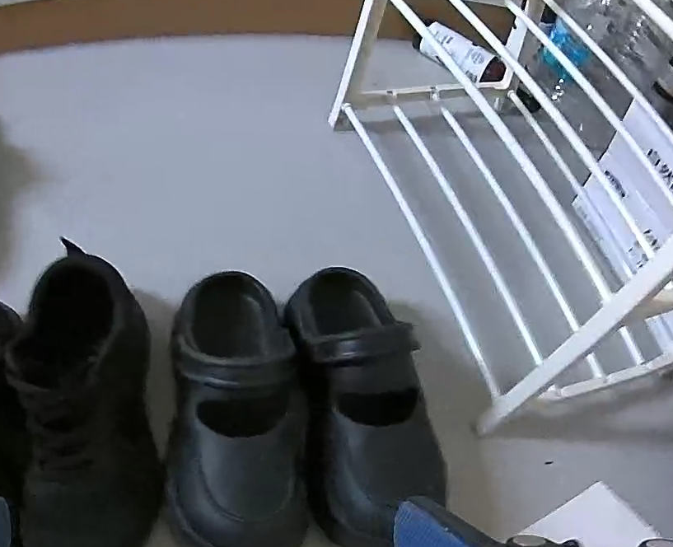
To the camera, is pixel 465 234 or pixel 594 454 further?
pixel 465 234

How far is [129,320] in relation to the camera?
1.553ft

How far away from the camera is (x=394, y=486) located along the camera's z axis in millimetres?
455

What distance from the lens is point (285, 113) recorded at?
2.523 feet

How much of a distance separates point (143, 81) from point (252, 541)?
2.002 feet

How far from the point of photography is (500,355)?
0.626m

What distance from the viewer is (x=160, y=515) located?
468mm

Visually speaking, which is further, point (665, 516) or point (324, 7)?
point (324, 7)

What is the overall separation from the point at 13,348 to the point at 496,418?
41.9 cm

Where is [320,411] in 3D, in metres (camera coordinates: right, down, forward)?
(-0.012, 0.111, 0.487)

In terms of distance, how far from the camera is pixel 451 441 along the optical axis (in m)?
0.562

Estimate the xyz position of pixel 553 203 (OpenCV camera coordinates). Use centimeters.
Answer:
(17.1, -5.8, 45.8)

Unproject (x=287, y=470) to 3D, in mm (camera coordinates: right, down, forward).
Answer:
(-34, 148, 444)

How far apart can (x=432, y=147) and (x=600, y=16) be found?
36.3 centimetres

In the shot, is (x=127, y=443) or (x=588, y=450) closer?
(x=127, y=443)

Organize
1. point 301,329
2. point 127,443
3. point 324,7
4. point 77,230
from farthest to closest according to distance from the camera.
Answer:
point 324,7
point 77,230
point 301,329
point 127,443

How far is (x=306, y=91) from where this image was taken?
0.800 m

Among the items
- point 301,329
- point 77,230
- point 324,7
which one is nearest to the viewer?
point 301,329

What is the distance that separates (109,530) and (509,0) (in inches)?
26.55

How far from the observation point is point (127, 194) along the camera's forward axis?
0.655 meters

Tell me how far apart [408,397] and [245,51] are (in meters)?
0.570

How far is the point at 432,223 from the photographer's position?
2.315 feet

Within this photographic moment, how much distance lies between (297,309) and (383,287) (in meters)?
0.131
